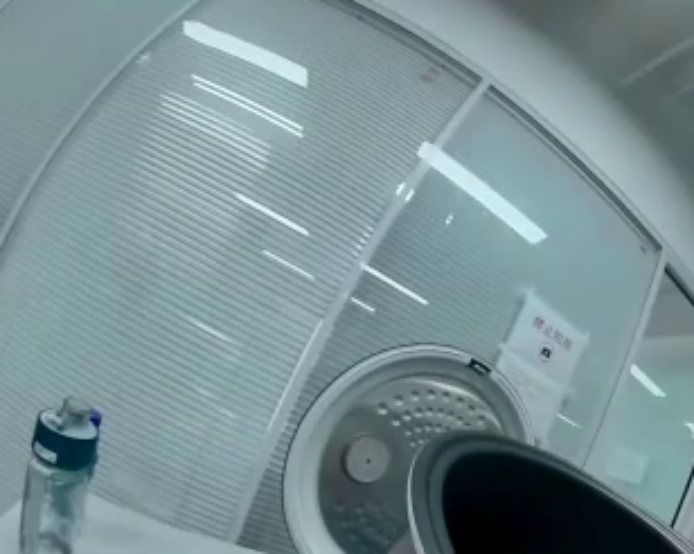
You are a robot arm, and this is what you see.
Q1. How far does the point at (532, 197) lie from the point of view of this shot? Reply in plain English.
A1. I'd estimate 1162 millimeters.

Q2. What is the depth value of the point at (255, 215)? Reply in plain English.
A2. About 1044 millimeters from the camera.

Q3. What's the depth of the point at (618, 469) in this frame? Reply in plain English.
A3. Close to 979 millimeters.

